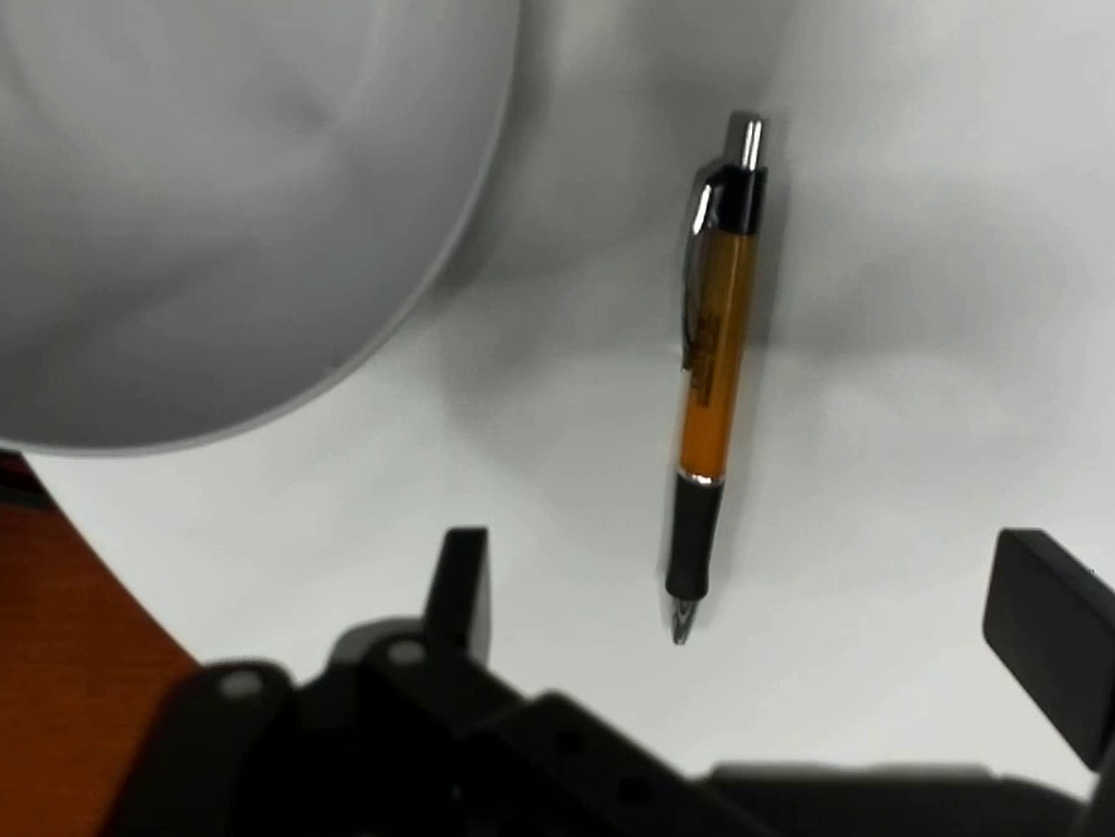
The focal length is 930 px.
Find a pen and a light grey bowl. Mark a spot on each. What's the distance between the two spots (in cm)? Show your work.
Pen: pixel (726, 204), depth ≈ 20.7 cm
Light grey bowl: pixel (108, 204), depth ≈ 20.8 cm
Offset across the image ≈ 13.9 cm
Depth offset = 20.8 - 20.7 = 0.1 cm
Total distance = √(offset across the image² + depth offset²) = √(13.9² + 0.1²) = 13.9 cm
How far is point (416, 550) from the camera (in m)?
0.26
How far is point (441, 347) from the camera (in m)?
0.23
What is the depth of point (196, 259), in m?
0.21
